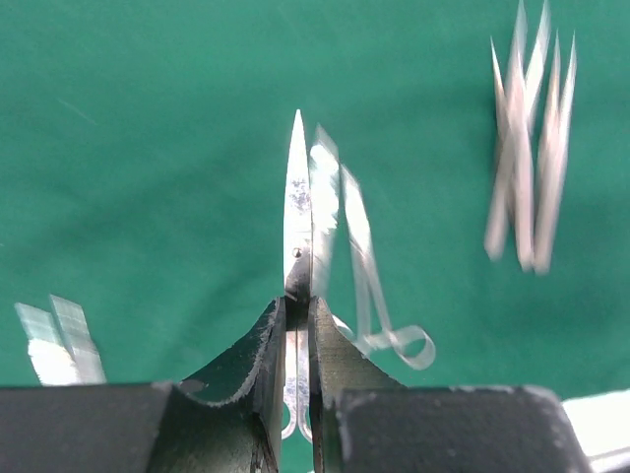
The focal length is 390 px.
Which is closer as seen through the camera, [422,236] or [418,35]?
[418,35]

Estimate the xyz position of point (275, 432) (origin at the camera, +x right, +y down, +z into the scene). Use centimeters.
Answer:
(-1.3, 5.2, 10.4)

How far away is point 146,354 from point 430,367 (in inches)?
7.26

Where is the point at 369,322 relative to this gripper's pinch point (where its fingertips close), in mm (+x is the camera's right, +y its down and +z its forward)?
(39, 28, 94)

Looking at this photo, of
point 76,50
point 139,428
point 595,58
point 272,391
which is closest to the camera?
point 139,428

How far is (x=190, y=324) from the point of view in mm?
224

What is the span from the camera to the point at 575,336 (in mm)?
271

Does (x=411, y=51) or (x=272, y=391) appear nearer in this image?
(x=272, y=391)

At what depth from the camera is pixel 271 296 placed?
0.225 metres

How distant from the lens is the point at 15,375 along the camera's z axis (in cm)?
22.0

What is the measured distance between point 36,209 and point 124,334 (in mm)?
82

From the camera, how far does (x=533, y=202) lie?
22.4cm

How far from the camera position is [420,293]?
0.240 metres

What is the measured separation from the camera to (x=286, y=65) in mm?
181

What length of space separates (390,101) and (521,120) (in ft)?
0.239

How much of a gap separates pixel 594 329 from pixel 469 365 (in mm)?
95

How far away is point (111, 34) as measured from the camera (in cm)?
16.6

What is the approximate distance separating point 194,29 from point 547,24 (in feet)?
0.561

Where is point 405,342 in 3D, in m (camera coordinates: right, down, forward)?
(0.055, 0.068, 0.253)

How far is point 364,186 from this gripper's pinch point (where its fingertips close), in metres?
0.087

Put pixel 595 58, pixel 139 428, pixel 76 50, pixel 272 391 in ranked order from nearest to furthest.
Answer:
1. pixel 139 428
2. pixel 272 391
3. pixel 76 50
4. pixel 595 58

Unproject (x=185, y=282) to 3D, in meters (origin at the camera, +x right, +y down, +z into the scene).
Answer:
(-0.076, 0.024, 0.213)

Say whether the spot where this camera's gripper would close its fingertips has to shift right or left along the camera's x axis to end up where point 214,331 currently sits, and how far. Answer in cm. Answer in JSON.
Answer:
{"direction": "left", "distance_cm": 5.6}

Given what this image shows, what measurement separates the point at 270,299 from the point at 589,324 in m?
0.226

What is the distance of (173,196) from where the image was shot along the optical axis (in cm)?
19.5

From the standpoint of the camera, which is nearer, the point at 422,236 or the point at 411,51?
the point at 411,51

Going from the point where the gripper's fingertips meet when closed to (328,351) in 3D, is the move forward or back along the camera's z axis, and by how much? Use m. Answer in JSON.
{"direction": "back", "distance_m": 0.056}
